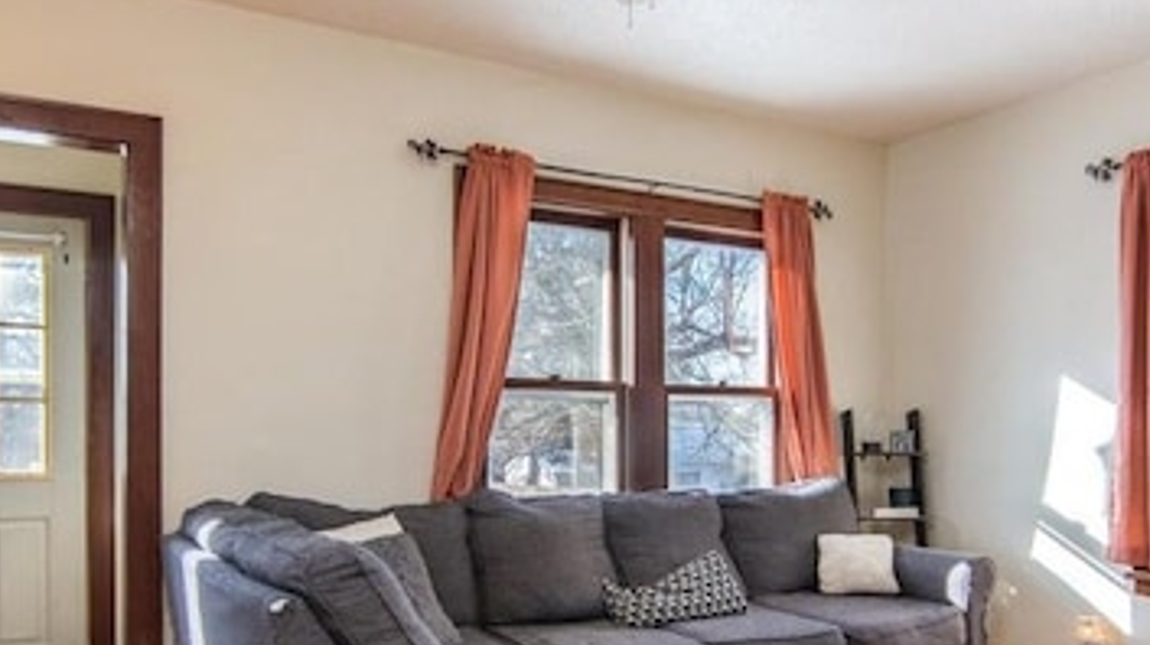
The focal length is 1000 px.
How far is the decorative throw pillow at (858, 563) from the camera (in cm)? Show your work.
Edges: (816, 563), (894, 563)
Real size ≈ 31.6 cm
Apparent size = 894 - 816 = 78 px
Distance from the camera = focal length × real size / apparent size = 1000 × 31.6 / 78 = 405.1 cm
